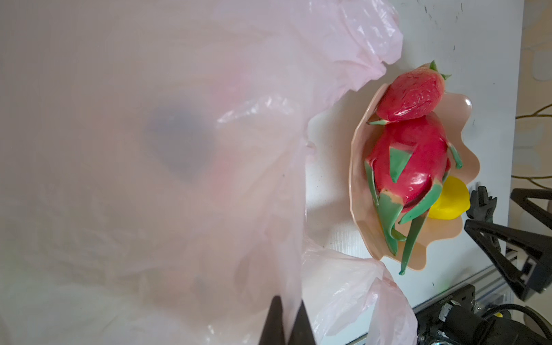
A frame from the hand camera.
The depth of the large strawberry seen at (410,94) is 266 mm.
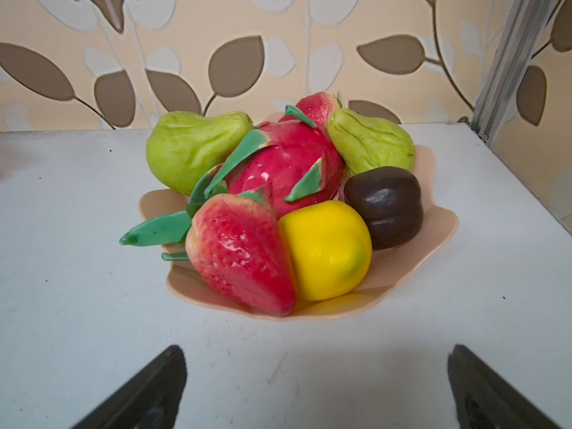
The depth of point (147,359) is 197 mm.
